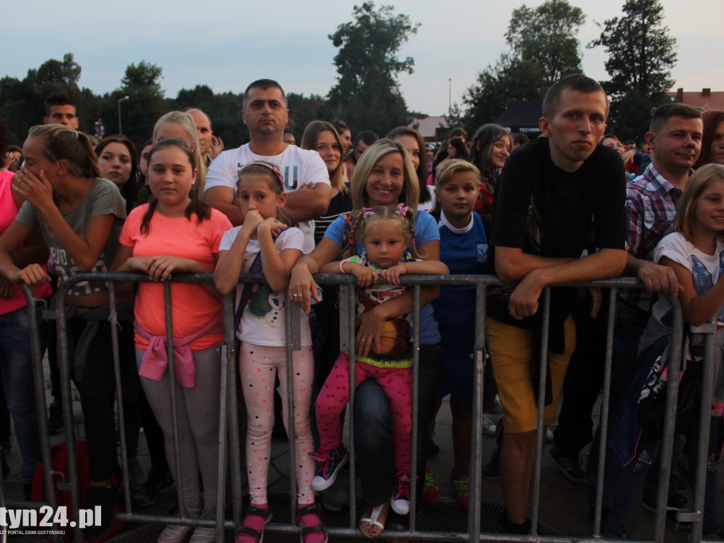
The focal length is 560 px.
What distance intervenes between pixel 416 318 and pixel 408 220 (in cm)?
54

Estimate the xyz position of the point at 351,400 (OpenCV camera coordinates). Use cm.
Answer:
(-5, 64, 279)

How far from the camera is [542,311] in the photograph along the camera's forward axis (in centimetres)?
276

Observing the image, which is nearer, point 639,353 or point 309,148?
point 639,353

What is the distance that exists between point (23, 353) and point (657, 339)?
340 cm

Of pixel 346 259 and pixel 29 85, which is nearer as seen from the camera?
pixel 346 259

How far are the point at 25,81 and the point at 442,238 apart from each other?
2727 inches

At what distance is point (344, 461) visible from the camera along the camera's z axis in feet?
9.83

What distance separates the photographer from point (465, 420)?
339cm

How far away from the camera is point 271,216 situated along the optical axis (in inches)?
115

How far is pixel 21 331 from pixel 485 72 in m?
50.5

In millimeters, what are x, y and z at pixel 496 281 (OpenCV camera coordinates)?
(642, 47, 2693)

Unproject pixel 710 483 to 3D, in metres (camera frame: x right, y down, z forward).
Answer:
(1.84, 1.12, 3.01)

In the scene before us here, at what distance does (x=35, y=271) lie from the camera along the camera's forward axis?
116 inches

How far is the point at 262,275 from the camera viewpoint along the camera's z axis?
108 inches

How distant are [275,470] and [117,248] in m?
1.76

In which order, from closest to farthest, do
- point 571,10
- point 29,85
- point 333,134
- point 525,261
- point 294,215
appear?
point 525,261 → point 294,215 → point 333,134 → point 29,85 → point 571,10

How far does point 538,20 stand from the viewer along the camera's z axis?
69.1 meters

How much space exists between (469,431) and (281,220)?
5.53 feet

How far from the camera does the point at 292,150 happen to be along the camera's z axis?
3.64 metres

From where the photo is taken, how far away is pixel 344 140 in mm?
7052

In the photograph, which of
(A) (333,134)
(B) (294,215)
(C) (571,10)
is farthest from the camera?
(C) (571,10)

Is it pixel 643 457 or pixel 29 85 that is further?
pixel 29 85
